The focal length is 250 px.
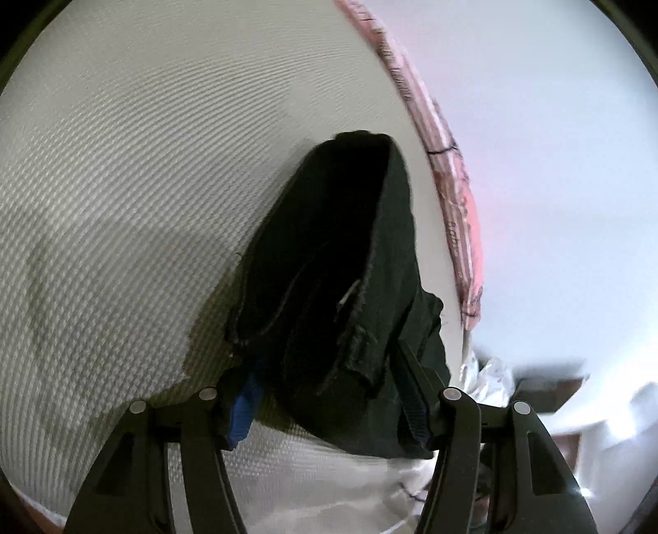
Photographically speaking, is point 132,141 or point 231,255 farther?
point 231,255

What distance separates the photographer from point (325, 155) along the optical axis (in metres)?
0.146

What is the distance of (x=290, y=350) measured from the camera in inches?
4.22

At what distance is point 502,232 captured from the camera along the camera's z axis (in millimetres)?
711

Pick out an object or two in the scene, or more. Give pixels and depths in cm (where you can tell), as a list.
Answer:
- black pants (329, 287)
- pale woven bed cover (144, 185): 7.3 cm

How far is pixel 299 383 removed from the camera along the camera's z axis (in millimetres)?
102

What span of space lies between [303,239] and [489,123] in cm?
68.7

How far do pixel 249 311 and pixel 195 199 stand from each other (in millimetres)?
54

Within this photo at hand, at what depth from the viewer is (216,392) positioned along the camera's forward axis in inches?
2.94

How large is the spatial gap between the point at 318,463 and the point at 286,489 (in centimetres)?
3.4

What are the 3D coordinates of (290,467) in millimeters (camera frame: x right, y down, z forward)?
(-24, 116, 121)

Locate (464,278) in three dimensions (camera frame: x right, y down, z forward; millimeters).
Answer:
(400, 3, 672)

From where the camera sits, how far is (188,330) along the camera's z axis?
88 millimetres

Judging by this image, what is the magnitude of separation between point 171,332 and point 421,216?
0.394 m

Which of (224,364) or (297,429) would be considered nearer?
(224,364)

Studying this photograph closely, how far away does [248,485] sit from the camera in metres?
0.094

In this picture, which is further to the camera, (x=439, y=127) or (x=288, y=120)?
(x=439, y=127)

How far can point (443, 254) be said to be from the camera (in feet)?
1.770
